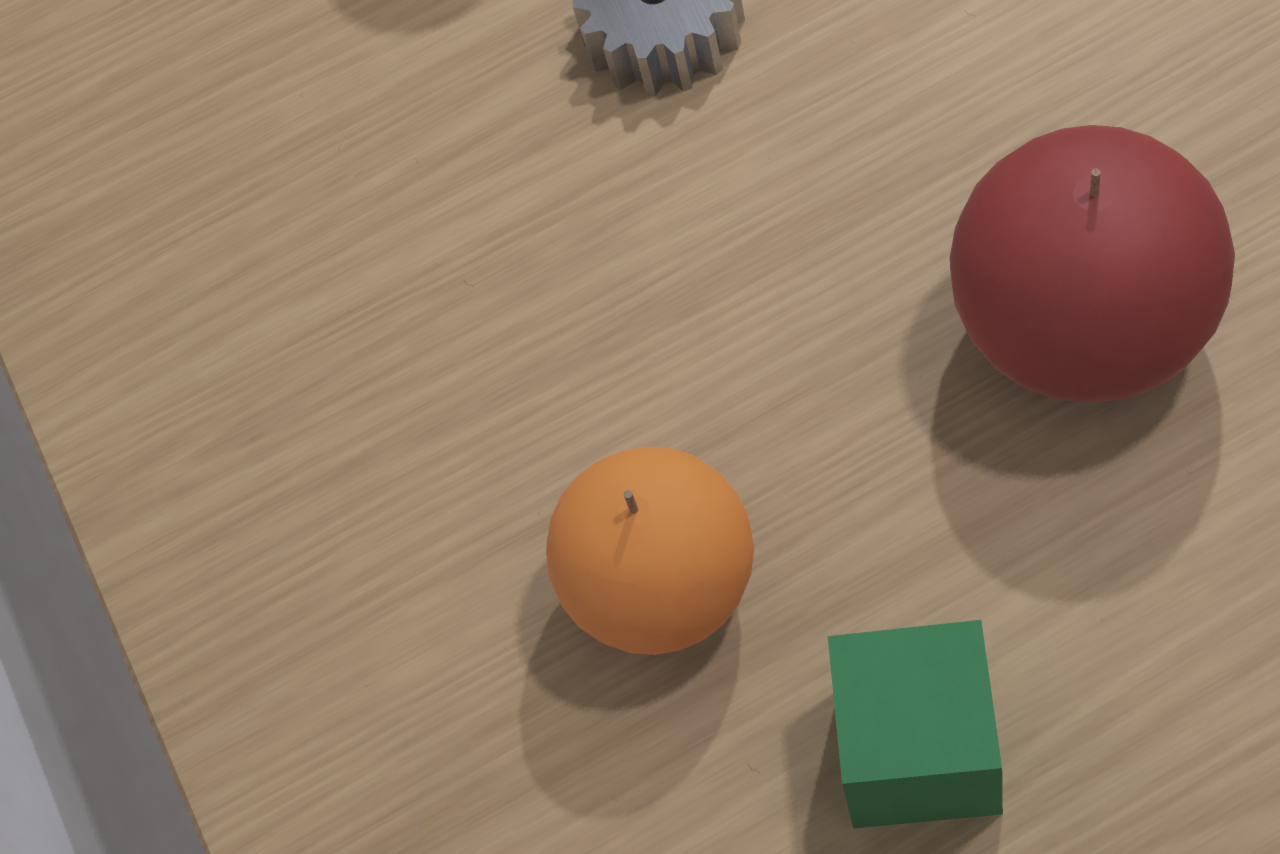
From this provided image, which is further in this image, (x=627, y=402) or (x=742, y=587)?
(x=627, y=402)

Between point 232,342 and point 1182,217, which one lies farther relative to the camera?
point 232,342

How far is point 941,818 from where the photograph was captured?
1.809ft

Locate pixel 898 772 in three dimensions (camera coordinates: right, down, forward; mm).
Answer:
(67, 90, 519)

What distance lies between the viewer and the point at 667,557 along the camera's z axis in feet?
1.79

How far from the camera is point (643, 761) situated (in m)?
0.57

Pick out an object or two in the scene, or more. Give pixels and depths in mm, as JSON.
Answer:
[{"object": "cube", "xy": [916, 724], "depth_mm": 524}]

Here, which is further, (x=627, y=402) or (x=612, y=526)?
(x=627, y=402)

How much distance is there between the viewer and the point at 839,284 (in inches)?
25.13

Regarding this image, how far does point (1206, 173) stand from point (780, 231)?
0.14 m

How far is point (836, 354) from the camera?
0.63 meters

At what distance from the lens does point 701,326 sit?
640 mm

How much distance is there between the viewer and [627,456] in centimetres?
56.6

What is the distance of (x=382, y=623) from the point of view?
609mm

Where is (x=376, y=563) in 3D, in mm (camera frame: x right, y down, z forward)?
(-82, 43, 619)

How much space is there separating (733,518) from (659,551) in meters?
0.03

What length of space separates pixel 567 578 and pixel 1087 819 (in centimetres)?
15.8

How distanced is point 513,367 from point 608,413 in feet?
0.12
